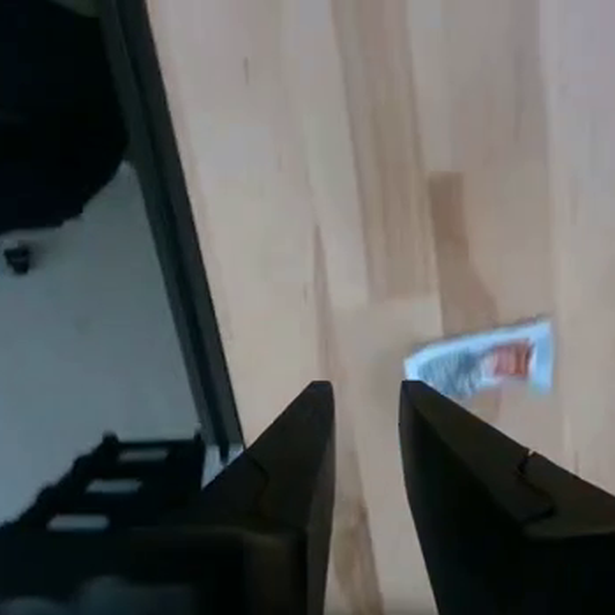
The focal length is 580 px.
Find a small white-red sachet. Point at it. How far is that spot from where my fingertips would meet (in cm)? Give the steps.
Where the fingertips would meet: pixel (382, 415), depth ≈ 10.9 cm
Small white-red sachet: pixel (485, 360), depth ≈ 22.8 cm
Ahead = object depth - fingertip depth = 22.8 - 10.9 = 11.9 cm
Right of the fingertips ≈ 5.3 cm
Down from the fingertips ≈ -0.1 cm
Straight-line distance = √(ahead² + right² + down²) = √(11.9² + 5.3² + (-0.1)²) = 13.0 cm
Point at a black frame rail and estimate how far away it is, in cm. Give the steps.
Pixel: (178, 229)
Opposite edges: (152, 233), (195, 224)
Span in the image = √((195 - 152)² + (233 - 224)²) = 44 px
Actual span ≈ 1.9 cm
Distance = focal length × actual span / span in the image = 580 × 1.9 / 44 = 25.0 cm
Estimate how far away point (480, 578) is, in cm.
7.0
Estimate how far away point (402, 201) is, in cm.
21.8
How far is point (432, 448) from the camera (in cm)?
8.5
